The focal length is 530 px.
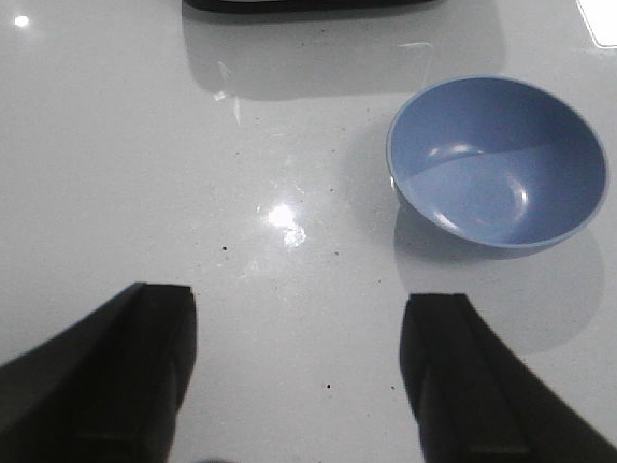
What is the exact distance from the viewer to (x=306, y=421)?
1.028 feet

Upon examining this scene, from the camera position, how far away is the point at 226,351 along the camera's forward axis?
0.333 metres

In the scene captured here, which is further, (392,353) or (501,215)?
(501,215)

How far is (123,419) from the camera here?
79 mm

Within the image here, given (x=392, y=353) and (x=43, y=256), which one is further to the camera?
(x=43, y=256)

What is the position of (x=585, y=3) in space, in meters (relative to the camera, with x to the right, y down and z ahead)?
(0.253, -0.208, 0.477)

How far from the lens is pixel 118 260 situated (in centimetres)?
36.7

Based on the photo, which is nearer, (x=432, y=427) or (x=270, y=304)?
(x=432, y=427)

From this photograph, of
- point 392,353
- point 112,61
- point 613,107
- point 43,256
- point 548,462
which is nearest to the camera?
point 548,462

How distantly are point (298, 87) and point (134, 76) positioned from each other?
143mm

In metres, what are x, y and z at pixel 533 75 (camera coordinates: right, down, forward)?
(0.188, -0.130, 0.437)

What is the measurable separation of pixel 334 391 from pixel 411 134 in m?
0.179

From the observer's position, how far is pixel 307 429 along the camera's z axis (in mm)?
311

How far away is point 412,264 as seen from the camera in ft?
1.174

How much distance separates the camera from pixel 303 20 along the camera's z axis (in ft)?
1.575

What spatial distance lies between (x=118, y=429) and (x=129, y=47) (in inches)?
18.10

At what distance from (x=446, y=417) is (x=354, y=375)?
0.823ft

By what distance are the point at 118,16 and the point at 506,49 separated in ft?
1.171

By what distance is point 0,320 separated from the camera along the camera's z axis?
34.9 cm

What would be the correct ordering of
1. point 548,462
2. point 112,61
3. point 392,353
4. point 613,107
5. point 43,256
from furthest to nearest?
point 112,61 > point 613,107 > point 43,256 > point 392,353 > point 548,462

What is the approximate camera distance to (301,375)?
1.067ft

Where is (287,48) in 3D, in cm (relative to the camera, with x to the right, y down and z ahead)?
(-1.9, -16.3, 46.3)

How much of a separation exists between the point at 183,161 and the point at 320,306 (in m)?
0.159
